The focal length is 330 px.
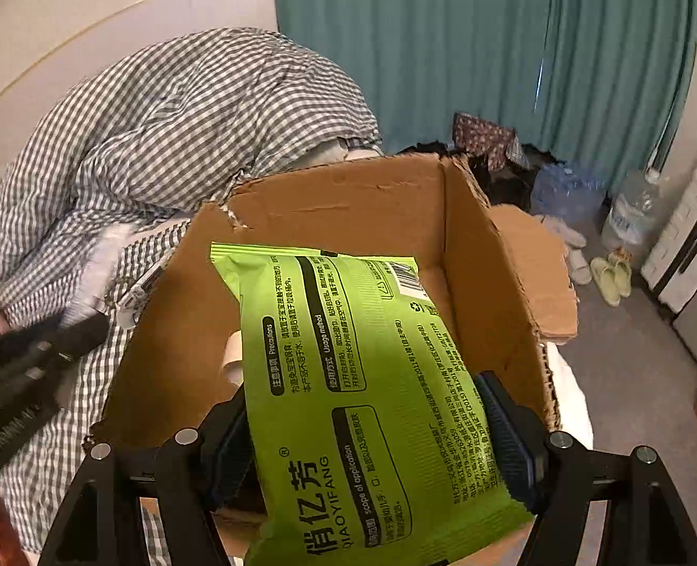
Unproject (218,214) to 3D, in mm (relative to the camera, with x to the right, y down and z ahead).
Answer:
(-139, -72, 322)

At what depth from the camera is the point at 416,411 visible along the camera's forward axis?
8.8 centimetres

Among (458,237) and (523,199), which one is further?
(523,199)

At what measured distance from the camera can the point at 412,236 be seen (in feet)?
1.129

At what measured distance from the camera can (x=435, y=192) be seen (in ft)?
0.986

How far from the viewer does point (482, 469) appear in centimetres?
7.7

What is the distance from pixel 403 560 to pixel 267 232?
332mm

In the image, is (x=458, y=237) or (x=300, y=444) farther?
(x=458, y=237)

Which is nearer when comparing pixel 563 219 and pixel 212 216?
pixel 212 216

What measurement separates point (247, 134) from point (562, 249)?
516mm

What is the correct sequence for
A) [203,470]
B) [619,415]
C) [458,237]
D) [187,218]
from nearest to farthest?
[203,470], [458,237], [187,218], [619,415]

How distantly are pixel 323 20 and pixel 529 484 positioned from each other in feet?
5.212

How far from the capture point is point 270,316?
105 mm

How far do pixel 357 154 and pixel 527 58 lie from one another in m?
1.670

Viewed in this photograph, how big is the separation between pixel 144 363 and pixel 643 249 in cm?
170.6

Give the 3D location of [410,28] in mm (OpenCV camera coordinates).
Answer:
(271, -1245, 1213)

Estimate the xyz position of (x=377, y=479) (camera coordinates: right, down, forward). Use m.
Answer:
(0.007, 0.052, 0.074)

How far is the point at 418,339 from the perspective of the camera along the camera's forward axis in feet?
0.354

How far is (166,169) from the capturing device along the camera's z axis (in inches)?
18.20

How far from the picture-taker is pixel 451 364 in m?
0.102

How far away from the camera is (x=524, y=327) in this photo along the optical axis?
156 mm

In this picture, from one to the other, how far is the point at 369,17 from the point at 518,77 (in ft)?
3.240

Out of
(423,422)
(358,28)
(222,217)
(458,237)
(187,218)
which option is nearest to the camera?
(423,422)
